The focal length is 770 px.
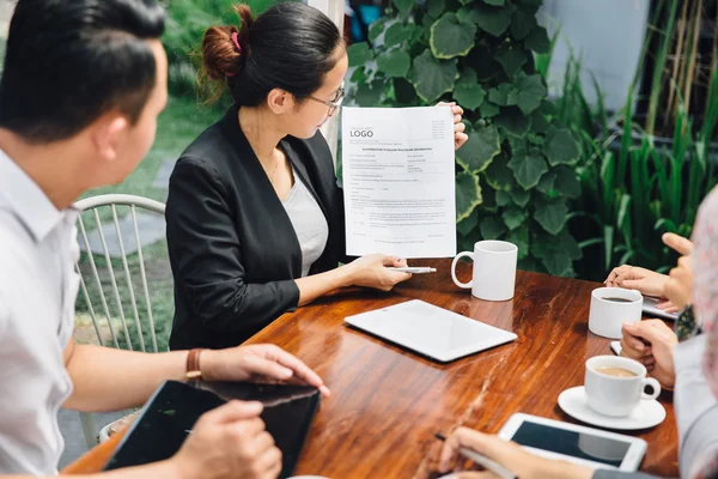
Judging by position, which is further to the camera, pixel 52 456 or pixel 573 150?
pixel 573 150

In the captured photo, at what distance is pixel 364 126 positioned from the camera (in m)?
1.83

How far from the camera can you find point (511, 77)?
2.81m

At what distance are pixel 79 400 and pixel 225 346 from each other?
1.84 feet

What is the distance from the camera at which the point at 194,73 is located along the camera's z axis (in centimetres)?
285

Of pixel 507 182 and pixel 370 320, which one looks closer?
pixel 370 320

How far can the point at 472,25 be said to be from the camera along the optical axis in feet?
8.96

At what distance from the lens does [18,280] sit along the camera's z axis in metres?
0.99

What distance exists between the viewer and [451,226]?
1866 mm

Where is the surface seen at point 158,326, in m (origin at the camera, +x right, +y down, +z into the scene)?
(-0.81, 0.35, 3.10)

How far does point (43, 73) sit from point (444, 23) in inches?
78.8

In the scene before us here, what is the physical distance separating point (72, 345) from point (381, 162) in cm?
86

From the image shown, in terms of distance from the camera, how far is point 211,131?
1.84 metres

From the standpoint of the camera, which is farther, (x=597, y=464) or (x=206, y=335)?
(x=206, y=335)

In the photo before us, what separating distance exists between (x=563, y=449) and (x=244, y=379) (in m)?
0.50

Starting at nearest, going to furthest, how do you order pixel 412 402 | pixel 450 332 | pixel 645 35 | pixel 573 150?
pixel 412 402 → pixel 450 332 → pixel 573 150 → pixel 645 35

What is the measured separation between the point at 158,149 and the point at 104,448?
6.52 ft

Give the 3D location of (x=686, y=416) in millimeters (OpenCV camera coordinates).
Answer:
(438, 236, 1024)

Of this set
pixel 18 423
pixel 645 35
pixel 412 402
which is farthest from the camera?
pixel 645 35

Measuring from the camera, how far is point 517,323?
1.62 meters

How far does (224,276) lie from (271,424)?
2.11ft

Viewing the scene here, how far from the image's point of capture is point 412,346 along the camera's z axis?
57.0 inches

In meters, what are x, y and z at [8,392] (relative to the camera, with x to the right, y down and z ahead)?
(-0.47, 0.20, 1.02)
